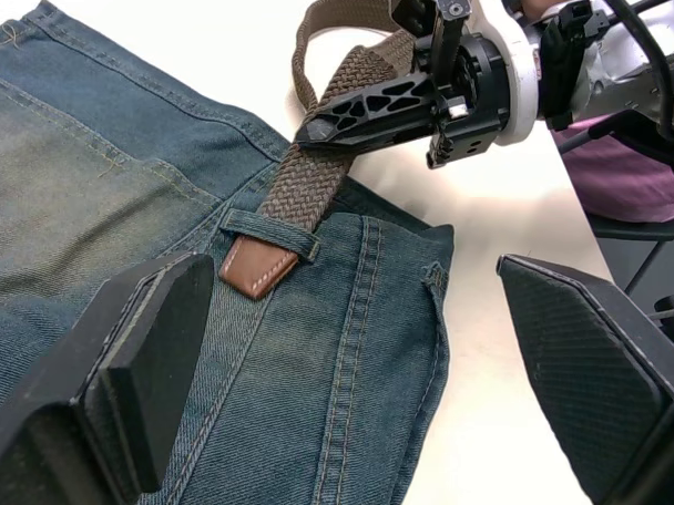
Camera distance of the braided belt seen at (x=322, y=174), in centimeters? 23.8 centimeters.
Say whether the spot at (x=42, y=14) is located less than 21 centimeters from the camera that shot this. No.
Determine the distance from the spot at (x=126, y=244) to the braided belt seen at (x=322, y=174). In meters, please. 0.108 meters.
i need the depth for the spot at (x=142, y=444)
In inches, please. 2.5 inches.
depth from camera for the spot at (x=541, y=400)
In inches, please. 3.4 inches.
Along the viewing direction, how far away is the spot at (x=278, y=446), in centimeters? 18.4 centimeters.
